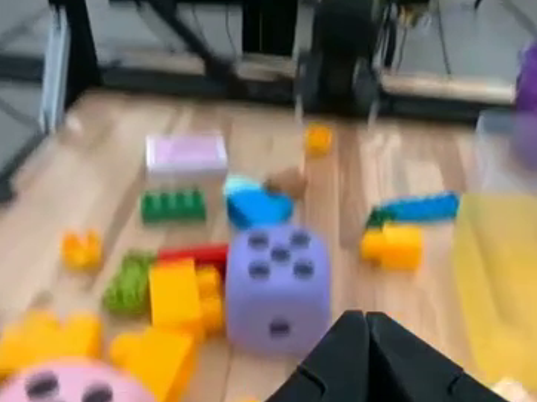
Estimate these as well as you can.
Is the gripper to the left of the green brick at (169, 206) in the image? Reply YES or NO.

NO

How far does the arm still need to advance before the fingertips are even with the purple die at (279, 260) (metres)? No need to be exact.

0.25

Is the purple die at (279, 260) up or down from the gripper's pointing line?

down

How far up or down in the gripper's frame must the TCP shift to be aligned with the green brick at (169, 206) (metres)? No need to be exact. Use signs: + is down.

0.08

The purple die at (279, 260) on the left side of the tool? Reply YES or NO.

YES

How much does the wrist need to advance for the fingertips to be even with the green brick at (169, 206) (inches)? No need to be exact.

15

